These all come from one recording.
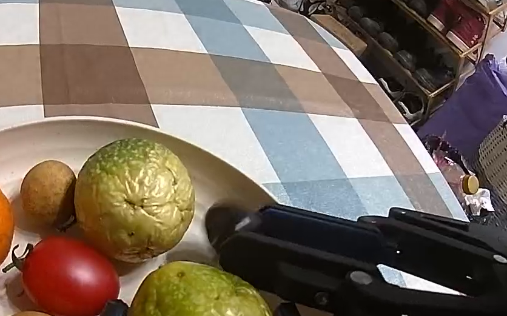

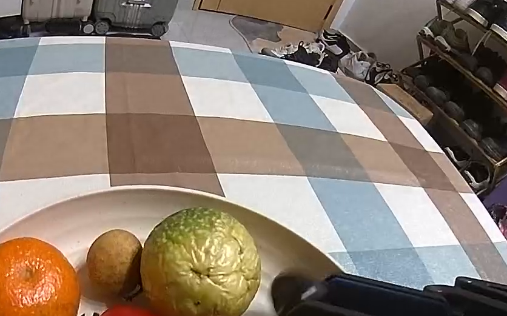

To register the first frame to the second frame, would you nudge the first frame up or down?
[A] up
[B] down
[B]

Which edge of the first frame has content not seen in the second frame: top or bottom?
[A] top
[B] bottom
[B]

